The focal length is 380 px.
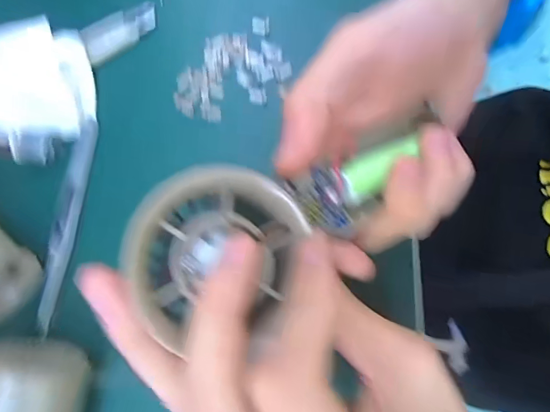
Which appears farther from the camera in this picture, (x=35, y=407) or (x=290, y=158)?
(x=35, y=407)

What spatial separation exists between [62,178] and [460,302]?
312mm

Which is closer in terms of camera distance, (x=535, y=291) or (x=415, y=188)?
(x=415, y=188)

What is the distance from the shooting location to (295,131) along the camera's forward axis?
142 millimetres

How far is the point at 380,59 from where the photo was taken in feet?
0.494

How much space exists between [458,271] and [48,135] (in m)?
0.318

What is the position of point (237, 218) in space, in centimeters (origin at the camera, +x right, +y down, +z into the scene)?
(-1.2, 0.4, 12.5)

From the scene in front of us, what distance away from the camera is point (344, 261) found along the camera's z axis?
0.483 feet

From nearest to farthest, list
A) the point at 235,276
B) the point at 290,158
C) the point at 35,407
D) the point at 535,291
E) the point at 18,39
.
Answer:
the point at 235,276, the point at 290,158, the point at 35,407, the point at 18,39, the point at 535,291

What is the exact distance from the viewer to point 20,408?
0.563 ft

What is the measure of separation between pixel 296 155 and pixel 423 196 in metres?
0.059

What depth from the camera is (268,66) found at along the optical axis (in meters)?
0.248

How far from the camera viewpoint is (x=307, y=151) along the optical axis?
14.3 cm

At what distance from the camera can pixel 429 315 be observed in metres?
0.329

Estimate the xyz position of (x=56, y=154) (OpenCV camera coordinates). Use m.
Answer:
(-0.134, -0.032, 0.232)

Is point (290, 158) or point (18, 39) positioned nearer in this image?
point (290, 158)

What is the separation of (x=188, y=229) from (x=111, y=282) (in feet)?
0.088

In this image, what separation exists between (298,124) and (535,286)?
0.267 meters

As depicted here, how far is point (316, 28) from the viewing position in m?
0.342

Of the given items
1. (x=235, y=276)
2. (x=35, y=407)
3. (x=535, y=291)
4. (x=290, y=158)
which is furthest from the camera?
(x=535, y=291)

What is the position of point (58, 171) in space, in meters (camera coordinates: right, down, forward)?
(-0.132, -0.021, 0.231)

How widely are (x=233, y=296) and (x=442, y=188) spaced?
10.6 cm

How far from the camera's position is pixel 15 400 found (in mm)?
172
